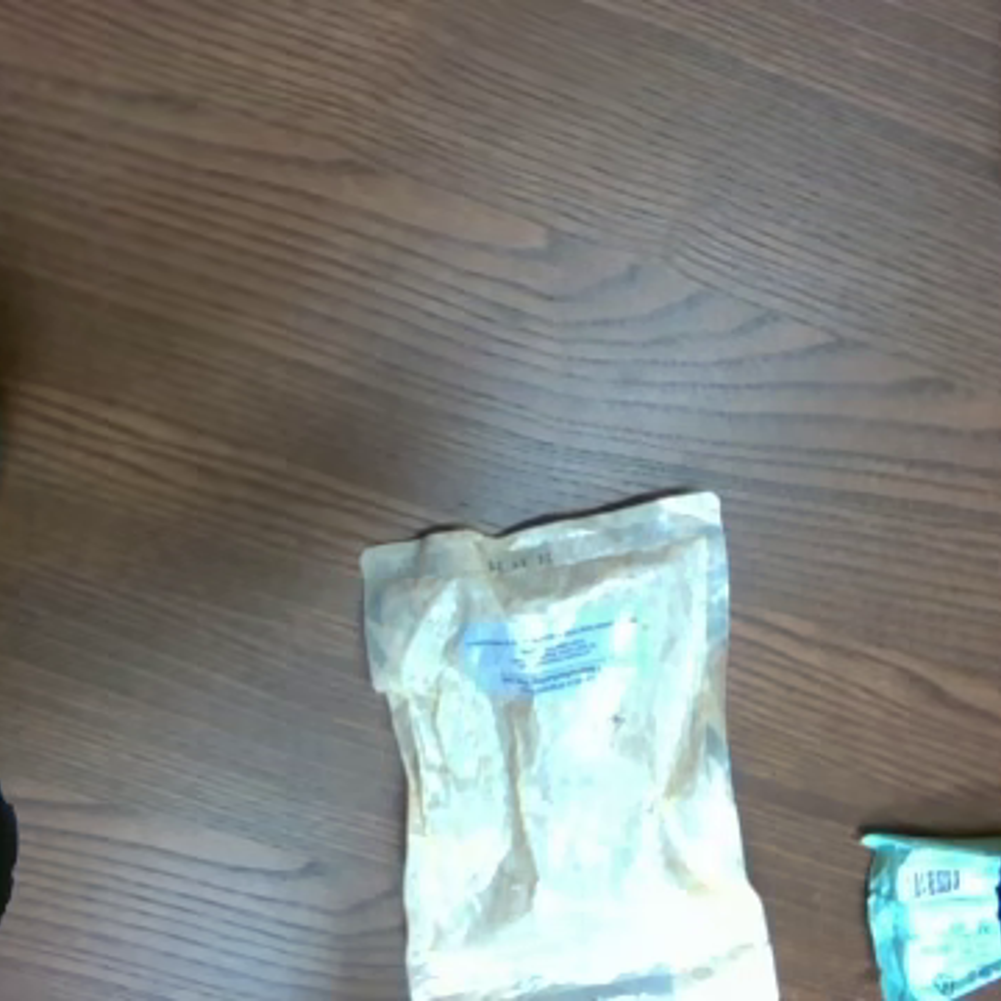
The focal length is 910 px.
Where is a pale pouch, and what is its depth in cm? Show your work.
Position in the image: (549, 629)
Edges: (409, 785), (726, 747)
Apparent span = √((726 − 409)² + (785 − 747)²) = 319 px
True span ≈ 13.6 cm
Distance = focal length × true span ÷ apparent span = 910 × 13.6 ÷ 319 = 38.8 cm
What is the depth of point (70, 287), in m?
0.35
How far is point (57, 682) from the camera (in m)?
0.37
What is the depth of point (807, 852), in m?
0.41
